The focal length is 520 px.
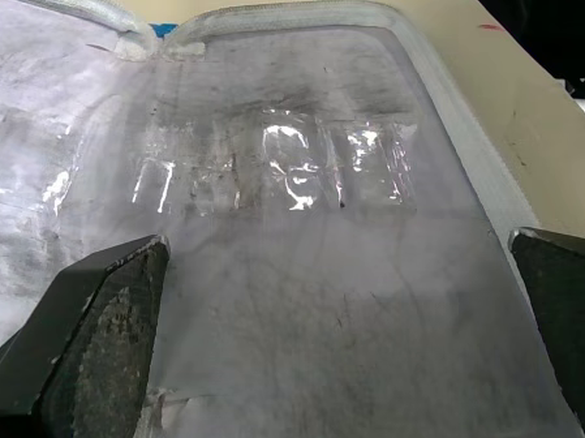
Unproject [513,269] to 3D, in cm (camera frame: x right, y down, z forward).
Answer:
(4.3, 1.0, 10.0)

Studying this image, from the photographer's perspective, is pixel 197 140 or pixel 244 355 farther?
pixel 197 140

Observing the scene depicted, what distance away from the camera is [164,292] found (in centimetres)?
9.8

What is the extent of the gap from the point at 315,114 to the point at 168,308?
0.063m

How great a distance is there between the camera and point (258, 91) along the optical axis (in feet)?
0.454

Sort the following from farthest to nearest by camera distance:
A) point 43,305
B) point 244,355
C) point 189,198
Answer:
point 189,198 → point 244,355 → point 43,305

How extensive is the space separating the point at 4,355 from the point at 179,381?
32 millimetres

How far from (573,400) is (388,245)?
4.2 centimetres

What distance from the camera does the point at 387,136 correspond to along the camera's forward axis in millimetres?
126

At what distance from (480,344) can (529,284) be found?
1.5cm

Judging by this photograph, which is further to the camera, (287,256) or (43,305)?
(287,256)

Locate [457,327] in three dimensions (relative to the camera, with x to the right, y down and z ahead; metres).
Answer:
(0.030, 0.019, 0.093)

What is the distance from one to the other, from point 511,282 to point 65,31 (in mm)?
139

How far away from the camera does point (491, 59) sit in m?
0.172

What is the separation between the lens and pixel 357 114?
132 mm

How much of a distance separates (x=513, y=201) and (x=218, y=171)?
0.217ft

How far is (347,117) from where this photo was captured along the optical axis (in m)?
0.131

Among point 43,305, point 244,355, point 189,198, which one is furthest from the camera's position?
point 189,198

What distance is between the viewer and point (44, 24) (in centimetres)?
15.0

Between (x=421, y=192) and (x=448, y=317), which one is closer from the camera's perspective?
(x=448, y=317)

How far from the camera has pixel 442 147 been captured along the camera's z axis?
0.124m

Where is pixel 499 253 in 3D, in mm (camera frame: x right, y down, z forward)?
(41, 7, 103)

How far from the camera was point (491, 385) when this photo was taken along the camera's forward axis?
8.6 centimetres
